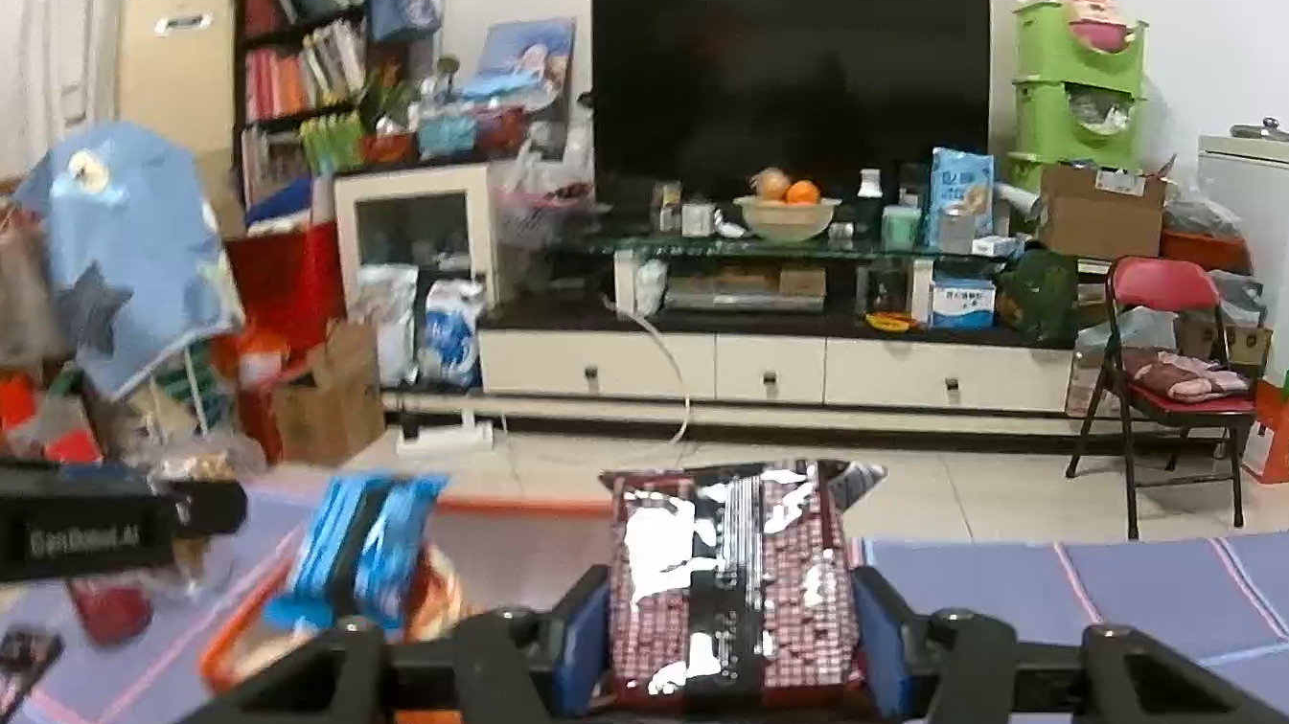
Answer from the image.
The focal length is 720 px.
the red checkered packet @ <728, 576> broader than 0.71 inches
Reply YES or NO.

YES.

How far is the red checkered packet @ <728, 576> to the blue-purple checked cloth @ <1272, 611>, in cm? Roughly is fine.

About 50 centimeters.

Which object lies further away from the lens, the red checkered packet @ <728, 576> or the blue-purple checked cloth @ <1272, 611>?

The blue-purple checked cloth.

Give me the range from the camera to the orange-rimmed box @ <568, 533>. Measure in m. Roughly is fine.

About 0.38 meters.

